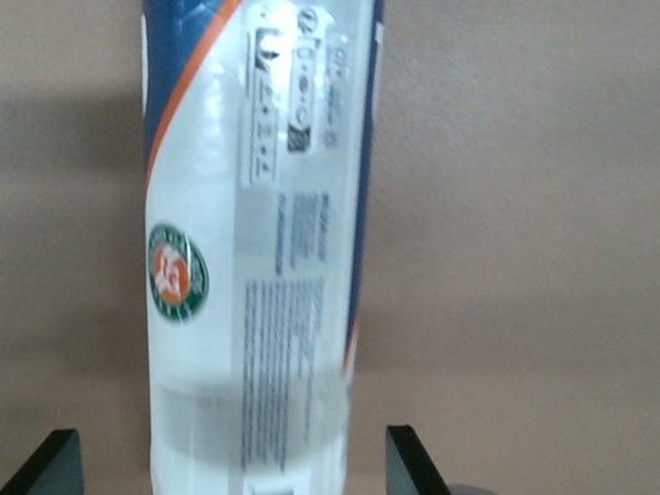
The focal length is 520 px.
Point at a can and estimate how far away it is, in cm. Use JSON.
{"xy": [251, 232], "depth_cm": 13.4}
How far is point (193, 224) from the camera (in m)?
0.136
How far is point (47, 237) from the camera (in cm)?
21.2
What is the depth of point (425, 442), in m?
0.235
